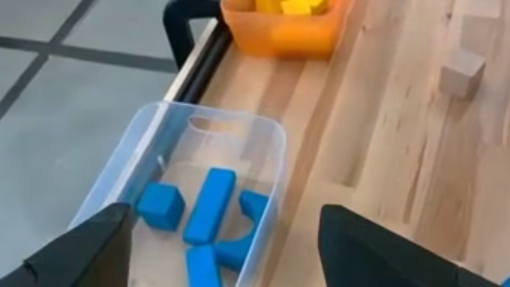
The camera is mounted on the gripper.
### If the gripper were to line up with the orange tray @ 294,20, would it shift left or right?
Right.

### Distance the end effector must still advance to draw even with the orange tray @ 294,20? Use centimeters.
43.0 centimeters.

### how much up/down does the arm need to go, in the tool frame, to face the orange tray @ 294,20 straight on
Use centimeters.
Up 0.3 centimeters.

